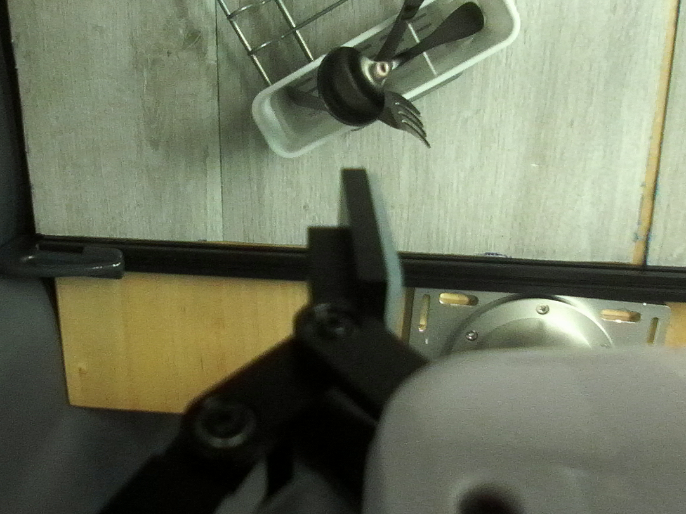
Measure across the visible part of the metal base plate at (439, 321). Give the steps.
Actual size ≈ 18.8 cm
Edges: (410, 321), (665, 332)
Size in the image = sqrt((665 - 410)^2 + (332 - 321)^2) = 255 px
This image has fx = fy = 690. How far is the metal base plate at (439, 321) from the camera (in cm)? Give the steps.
Depth = focal length * actual size / size in the image = 690 * 18.8 / 255 = 50.9 cm
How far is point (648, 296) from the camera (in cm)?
49.6
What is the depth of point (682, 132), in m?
0.47
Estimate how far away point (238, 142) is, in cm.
51.5
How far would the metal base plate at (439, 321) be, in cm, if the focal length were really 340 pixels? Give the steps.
Depth = focal length * actual size / size in the image = 340 * 18.8 / 255 = 25.1 cm
